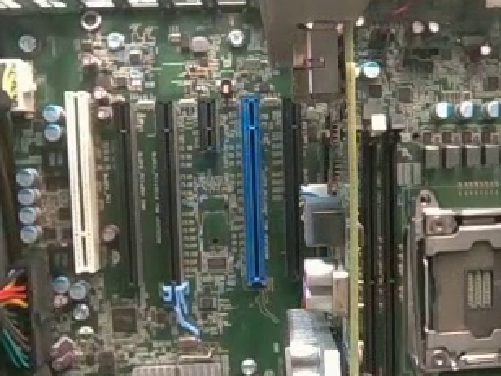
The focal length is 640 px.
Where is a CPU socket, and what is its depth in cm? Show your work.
Location: (475, 261)
Endpoints: (476, 211), (480, 369)
Span in pixels = sqrt((480 - 476)^2 + (369 - 211)^2) = 158 px
Real span: about 8.3 cm
Depth = focal length * real span / span in pixels = 640 * 8.3 / 158 = 33.6 cm
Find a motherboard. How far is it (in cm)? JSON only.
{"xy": [182, 183], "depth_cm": 31.8}
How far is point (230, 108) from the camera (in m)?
0.316
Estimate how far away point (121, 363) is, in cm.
32.3
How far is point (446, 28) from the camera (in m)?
0.319
